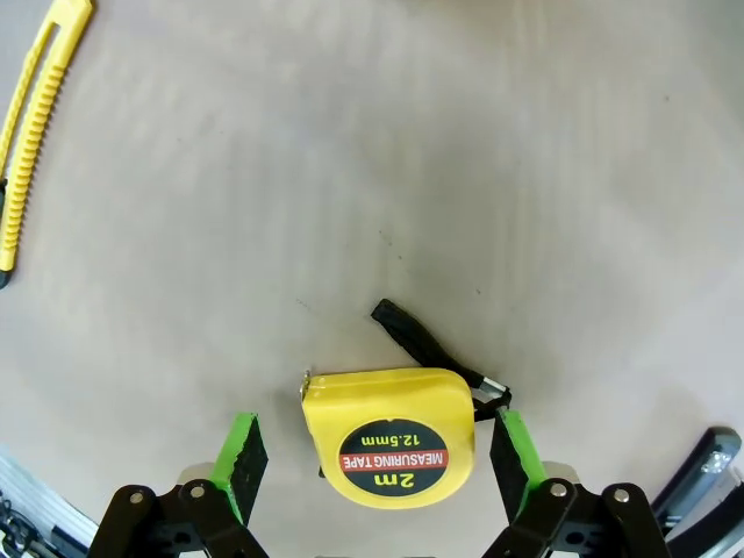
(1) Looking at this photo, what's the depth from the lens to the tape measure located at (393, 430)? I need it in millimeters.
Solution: 139 millimeters.
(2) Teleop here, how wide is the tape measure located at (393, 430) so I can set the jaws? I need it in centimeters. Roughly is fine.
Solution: 6 centimeters.
